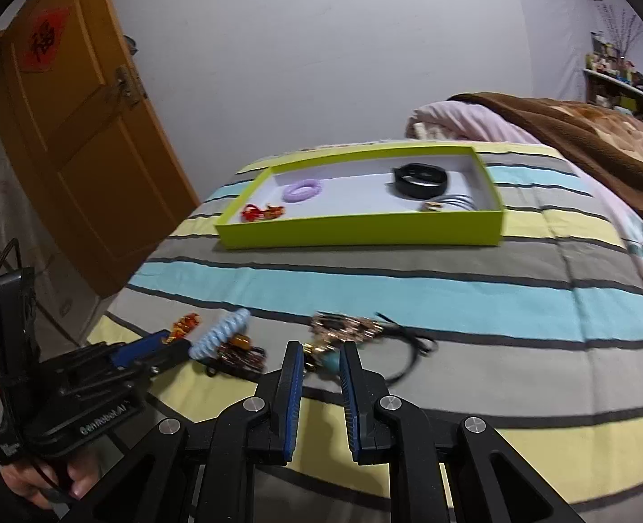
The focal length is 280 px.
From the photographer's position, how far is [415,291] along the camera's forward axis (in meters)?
0.189

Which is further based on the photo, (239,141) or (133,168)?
(239,141)

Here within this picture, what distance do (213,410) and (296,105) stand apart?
1310mm

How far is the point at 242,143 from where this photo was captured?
125.0cm

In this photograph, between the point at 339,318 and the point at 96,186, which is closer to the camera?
the point at 339,318

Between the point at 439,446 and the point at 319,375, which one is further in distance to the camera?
the point at 319,375

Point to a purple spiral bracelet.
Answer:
[304,189]

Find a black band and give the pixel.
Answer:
(420, 180)

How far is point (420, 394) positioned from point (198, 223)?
1.223ft

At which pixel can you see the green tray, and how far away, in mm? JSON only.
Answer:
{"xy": [366, 235], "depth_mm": 231}

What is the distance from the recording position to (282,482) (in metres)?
0.112

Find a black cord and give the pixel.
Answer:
(415, 349)

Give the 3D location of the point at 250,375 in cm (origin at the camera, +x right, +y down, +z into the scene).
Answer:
(-4.8, 7.7, 17.2)

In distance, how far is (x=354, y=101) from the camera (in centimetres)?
117.5

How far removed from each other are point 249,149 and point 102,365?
1.301 meters

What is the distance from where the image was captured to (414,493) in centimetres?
4.1

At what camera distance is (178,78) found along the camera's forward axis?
3.215 feet

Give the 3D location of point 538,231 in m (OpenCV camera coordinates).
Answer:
(0.196, -0.032, 0.193)

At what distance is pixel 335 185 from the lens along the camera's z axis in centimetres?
34.5

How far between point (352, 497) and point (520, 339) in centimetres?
13.4

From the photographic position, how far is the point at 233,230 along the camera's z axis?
274mm
